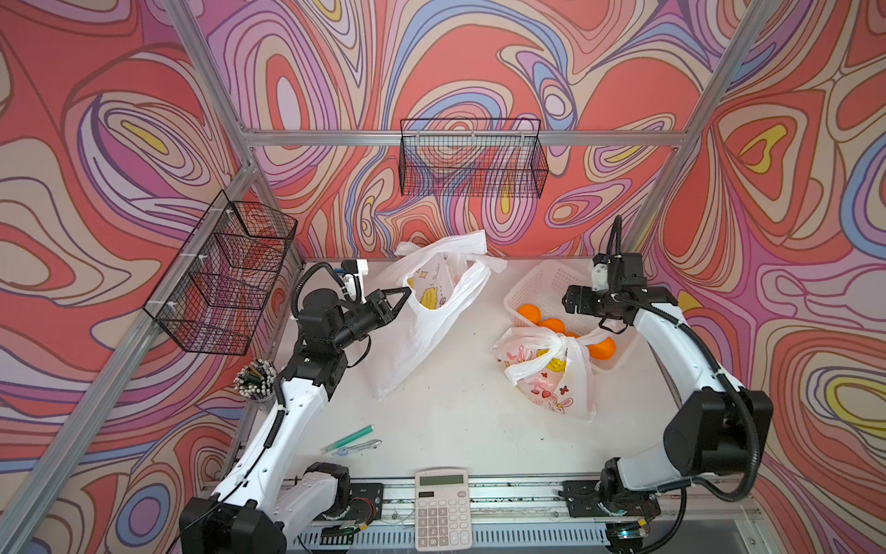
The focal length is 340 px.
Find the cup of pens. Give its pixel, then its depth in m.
(252, 377), 0.771 m
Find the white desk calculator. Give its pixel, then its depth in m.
(443, 502), 0.730 m
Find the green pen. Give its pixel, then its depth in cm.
(326, 448), 81.2 cm
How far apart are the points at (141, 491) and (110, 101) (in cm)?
67.8
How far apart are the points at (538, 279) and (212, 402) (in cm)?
94.0
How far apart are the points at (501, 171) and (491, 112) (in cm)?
17.7
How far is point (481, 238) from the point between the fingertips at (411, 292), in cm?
20.1
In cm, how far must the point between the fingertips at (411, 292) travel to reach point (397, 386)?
25.9
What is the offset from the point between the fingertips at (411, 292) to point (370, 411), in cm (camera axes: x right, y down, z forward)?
-11.1, 28.5, 10.7
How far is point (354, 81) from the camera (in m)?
0.83
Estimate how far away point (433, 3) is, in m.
0.72
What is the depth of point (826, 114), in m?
0.59
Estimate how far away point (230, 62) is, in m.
0.78
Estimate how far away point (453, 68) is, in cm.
81.6
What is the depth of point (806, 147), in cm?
62.6
